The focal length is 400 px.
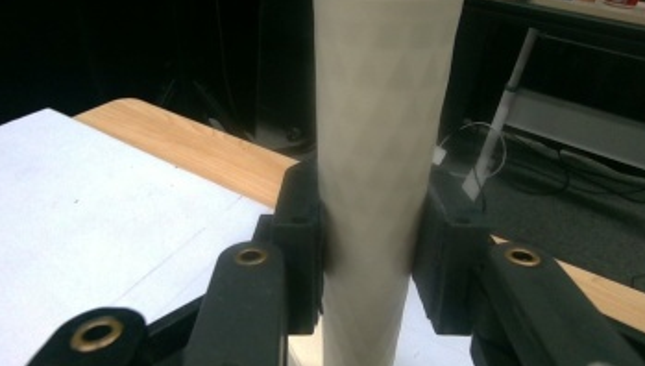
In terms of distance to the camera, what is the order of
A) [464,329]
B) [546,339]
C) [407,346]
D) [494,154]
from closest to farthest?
1. [546,339]
2. [464,329]
3. [407,346]
4. [494,154]

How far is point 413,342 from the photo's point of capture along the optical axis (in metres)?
0.254

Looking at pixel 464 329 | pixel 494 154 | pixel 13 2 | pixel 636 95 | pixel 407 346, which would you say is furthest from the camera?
pixel 494 154

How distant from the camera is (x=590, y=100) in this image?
4.319ft

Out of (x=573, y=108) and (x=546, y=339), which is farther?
(x=573, y=108)

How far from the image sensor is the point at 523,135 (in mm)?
1759

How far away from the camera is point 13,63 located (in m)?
1.023

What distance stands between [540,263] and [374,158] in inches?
1.35

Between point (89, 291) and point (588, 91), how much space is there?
4.974ft

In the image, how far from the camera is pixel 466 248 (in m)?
0.075

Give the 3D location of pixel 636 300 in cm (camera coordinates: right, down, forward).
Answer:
(25.4, 9.5, 31.6)

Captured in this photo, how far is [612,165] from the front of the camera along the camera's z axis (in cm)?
166.7

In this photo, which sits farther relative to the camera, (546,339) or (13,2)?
(13,2)

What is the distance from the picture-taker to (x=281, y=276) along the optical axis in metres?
0.067

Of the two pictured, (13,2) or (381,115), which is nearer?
(381,115)

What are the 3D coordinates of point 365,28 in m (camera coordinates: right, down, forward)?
(0.007, -0.024, 0.062)

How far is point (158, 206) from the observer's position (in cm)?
34.2

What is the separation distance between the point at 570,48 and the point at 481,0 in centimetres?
60.6

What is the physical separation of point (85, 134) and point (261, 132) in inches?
42.77

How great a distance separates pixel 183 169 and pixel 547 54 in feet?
4.420

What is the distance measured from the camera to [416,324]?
0.265 metres

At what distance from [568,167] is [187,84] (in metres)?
1.615

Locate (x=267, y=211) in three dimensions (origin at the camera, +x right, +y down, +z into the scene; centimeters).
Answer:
(-4.7, 2.4, 34.5)
